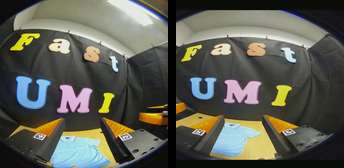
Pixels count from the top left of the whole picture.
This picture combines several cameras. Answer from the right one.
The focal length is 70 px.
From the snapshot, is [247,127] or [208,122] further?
[247,127]

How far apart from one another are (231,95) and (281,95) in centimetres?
56.3

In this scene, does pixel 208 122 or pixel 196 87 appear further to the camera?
pixel 196 87

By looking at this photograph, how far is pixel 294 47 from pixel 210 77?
1.172 m

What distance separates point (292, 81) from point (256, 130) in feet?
2.525

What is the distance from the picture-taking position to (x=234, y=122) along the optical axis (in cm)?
75.0

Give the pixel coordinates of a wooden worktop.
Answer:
(257, 147)

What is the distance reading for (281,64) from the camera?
31.26 inches

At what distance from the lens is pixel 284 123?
100mm

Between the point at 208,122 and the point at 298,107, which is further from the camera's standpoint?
the point at 298,107

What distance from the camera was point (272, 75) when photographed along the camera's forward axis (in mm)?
784

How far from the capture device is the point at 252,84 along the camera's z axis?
753 mm

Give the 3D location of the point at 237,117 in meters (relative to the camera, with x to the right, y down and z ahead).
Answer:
(-0.248, 0.460, 0.768)

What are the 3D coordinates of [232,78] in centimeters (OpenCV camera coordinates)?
(-26.9, -6.4, 70.9)

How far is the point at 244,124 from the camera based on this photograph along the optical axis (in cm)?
76.5

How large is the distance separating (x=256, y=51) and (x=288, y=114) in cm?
100.5

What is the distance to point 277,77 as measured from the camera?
79.8 cm

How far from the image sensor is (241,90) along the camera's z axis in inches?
29.01
